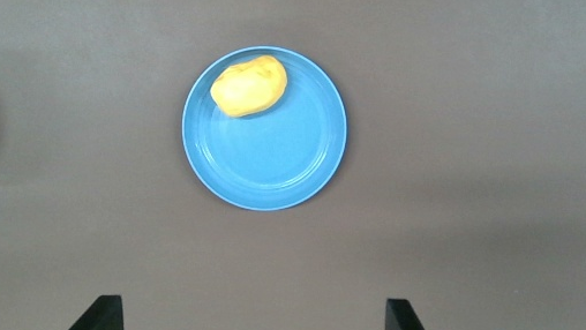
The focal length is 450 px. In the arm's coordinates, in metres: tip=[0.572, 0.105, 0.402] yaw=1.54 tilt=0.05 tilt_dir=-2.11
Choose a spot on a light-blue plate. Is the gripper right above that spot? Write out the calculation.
Light-blue plate: pixel (268, 159)
Spot straight below the gripper: (290, 163)
Offset right in the picture ~ -0.028 m
Offset up in the picture ~ 0.005 m
Picture right, in the arm's axes = (cos(yaw), sin(yaw)) = (cos(1.54), sin(1.54)) = (0.031, 1.000)
Picture up, in the arm's axes = (-sin(yaw), cos(yaw)) = (-1.000, 0.031)
Move = offset right * picture right + offset up * picture up = -0.028 * (0.031, 1.000) + 0.005 * (-1.000, 0.031) = (-0.006, -0.028) m
New position = tip + move = (0.572, 0.105) + (-0.006, -0.028) = (0.566, 0.077) m
Length of the move = sqrt((-0.006)**2 + (-0.028)**2) = 0.029 m
Lined up (within 0.02 m)? 0.029 >= 0.02, so no
